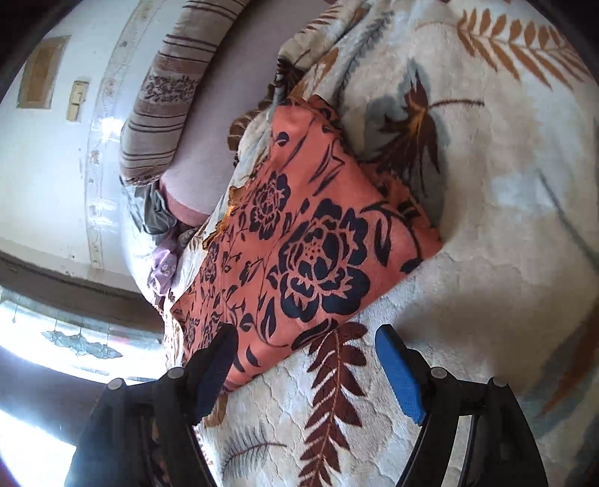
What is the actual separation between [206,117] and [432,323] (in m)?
0.552

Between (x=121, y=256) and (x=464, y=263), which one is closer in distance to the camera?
(x=464, y=263)

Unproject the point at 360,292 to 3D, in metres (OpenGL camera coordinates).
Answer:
(0.031, -0.016, -0.120)

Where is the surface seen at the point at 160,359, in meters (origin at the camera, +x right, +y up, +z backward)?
(-0.831, -0.557, -1.063)

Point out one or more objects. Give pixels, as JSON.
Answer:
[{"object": "window", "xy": [56, 337]}]

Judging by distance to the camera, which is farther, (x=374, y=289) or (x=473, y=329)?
(x=374, y=289)

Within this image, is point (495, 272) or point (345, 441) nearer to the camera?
point (495, 272)

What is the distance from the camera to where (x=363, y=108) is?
0.172 metres

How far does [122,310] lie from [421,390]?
150.9 cm

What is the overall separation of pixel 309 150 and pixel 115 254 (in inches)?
53.71

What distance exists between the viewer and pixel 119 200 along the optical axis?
0.696 metres

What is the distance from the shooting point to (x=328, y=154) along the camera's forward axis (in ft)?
0.490

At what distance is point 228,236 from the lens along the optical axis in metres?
0.290

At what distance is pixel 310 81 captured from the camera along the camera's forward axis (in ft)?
0.951

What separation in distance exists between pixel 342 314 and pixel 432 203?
0.083m

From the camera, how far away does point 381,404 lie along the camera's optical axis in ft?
0.357

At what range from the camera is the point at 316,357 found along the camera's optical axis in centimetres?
16.3

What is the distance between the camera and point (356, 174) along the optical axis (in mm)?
132
